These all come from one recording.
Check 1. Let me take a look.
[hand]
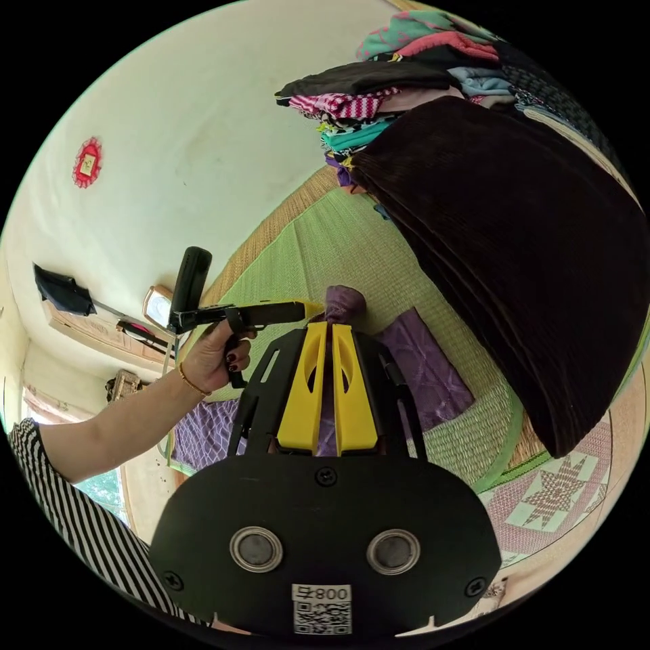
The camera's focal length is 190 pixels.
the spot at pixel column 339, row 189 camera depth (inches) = 16.6
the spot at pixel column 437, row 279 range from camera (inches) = 6.2
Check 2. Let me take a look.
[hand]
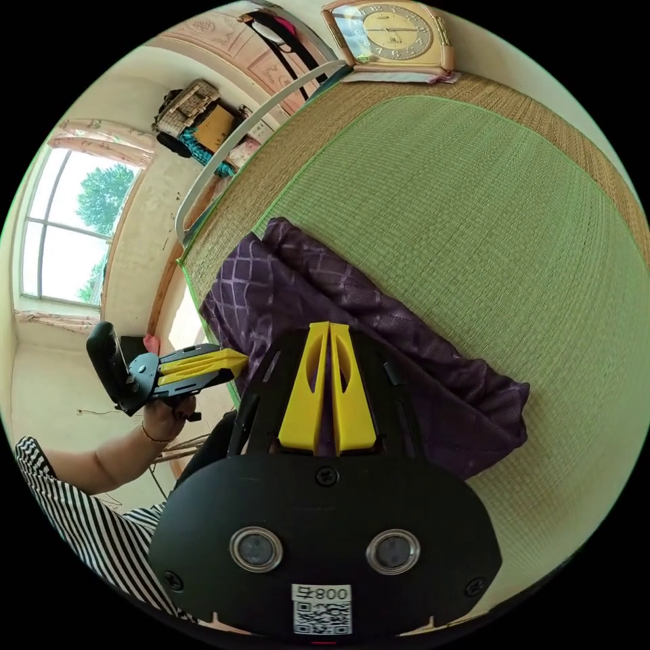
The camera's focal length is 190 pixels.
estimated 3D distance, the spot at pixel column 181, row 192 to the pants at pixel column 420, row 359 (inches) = 91.2
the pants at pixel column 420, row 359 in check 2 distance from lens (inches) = 5.1
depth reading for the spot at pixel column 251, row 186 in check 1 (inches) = 22.1
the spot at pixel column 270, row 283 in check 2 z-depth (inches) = 6.9
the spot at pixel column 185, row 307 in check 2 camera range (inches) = 55.5
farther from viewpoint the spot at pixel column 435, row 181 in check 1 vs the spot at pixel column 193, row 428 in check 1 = spot at pixel column 193, row 428 in check 1
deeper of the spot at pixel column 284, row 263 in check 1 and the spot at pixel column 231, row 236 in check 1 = spot at pixel column 231, row 236 in check 1
